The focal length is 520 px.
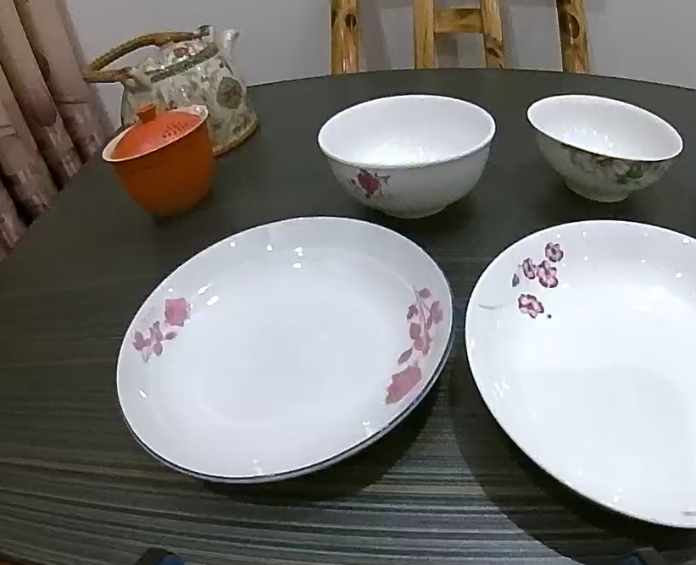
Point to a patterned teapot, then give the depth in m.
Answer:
(189, 83), 0.435 m

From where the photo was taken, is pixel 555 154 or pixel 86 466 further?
pixel 555 154

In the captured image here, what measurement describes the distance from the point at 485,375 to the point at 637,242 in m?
0.13

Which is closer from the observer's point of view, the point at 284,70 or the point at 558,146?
the point at 558,146

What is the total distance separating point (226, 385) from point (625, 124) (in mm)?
336

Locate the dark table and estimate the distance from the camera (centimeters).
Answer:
(11, 439), 25.7 centimeters

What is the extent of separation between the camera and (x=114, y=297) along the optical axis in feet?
1.11

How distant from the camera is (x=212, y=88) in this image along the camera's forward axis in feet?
1.46

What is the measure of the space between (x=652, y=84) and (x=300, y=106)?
42.2 cm

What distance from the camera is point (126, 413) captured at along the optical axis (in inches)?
8.45

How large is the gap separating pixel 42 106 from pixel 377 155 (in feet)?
2.46

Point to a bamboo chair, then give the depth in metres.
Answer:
[425, 9], 0.663 metres

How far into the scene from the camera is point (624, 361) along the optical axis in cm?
22.7

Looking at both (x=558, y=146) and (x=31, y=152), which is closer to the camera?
(x=558, y=146)

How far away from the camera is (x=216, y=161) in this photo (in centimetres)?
47.1

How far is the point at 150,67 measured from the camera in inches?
17.00

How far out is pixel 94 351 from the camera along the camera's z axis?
29.9 centimetres

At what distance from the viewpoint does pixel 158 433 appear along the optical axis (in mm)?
213

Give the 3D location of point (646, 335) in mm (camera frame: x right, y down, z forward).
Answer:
(153, 21, 236)

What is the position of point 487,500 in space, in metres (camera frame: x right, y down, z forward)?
(0.055, 0.086, 0.190)

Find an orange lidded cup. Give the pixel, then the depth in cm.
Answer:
[159, 159], 35.6 cm
